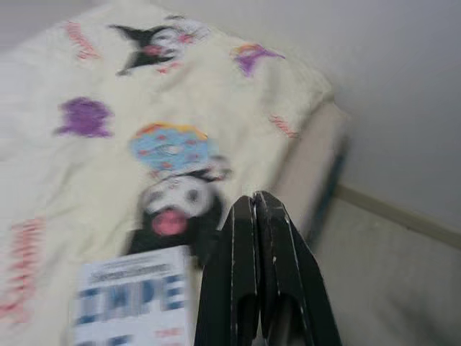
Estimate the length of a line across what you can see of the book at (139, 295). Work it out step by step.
Physical size ≈ 14.1 cm
Opposite edges: (77, 295), (191, 295)
Apparent size = 191 - 77 = 114 px
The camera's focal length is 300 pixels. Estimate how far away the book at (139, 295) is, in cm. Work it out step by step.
Depth = focal length × physical size / apparent size = 300 × 14.1 / 114 = 37.1 cm
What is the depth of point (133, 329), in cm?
34.4
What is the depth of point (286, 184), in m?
0.560
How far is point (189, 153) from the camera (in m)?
0.516
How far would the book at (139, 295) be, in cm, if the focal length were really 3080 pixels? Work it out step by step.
Depth = focal length × physical size / apparent size = 3080 × 14.1 / 114 = 380.9 cm
